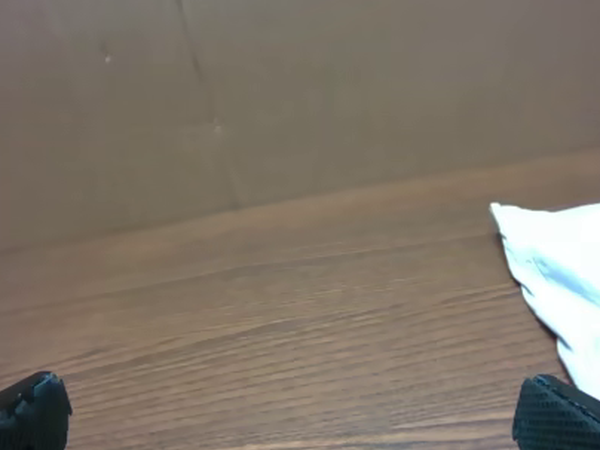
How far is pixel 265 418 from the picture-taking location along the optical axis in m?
0.33

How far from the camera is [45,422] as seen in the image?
0.284ft

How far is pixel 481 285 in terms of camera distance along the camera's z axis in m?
0.41

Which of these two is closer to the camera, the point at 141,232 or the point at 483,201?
the point at 483,201

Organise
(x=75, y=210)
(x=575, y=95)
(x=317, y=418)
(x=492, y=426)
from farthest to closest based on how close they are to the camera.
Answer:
1. (x=75, y=210)
2. (x=575, y=95)
3. (x=317, y=418)
4. (x=492, y=426)

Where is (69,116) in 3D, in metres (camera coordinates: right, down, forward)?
(-0.283, -0.133, 0.584)

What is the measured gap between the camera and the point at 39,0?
52.3cm

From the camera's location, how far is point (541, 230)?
415 millimetres

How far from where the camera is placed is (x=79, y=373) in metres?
0.40

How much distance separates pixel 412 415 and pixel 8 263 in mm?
573

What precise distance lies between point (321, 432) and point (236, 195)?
1.263 ft

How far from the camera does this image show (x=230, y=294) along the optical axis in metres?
0.47

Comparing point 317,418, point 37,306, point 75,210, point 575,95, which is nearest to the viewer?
point 317,418

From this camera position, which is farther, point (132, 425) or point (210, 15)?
point (210, 15)

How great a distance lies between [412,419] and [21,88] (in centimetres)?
56.0

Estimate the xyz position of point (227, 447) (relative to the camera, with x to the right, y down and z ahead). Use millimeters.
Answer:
(-46, 143, 309)

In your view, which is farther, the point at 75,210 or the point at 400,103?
the point at 75,210

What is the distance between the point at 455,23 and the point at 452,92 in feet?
0.26

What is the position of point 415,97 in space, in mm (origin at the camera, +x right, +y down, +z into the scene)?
(138, -153, 578)

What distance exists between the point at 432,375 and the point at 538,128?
1.321 feet

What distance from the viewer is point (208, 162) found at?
0.61 m

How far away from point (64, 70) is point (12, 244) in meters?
0.27

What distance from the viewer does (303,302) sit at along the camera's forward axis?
43.3cm
